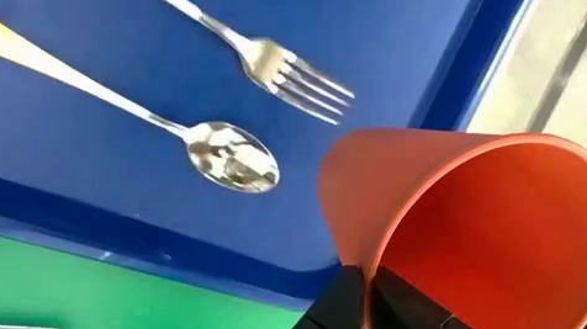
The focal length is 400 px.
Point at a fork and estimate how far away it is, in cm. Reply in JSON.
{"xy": [278, 69], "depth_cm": 24.2}
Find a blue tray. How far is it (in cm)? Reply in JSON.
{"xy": [69, 178], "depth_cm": 21.1}
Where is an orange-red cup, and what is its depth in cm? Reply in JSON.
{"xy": [480, 211], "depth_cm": 16.1}
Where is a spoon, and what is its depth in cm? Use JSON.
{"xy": [231, 158], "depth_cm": 24.2}
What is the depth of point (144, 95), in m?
0.216
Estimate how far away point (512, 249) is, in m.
0.148
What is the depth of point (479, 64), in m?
0.277
